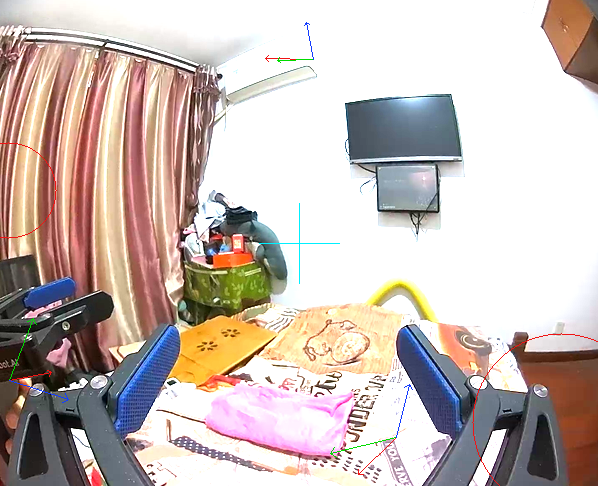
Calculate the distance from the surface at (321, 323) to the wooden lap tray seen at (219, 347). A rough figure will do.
About 0.4 m
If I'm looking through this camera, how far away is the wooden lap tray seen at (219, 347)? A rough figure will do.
About 0.9 m
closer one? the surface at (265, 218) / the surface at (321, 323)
The surface at (321, 323)
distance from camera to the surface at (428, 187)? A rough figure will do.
About 1.4 m
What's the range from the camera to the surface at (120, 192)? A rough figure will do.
About 1.4 m
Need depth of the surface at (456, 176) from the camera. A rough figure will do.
About 1.3 m
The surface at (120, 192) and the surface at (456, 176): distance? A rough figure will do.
About 2.2 m
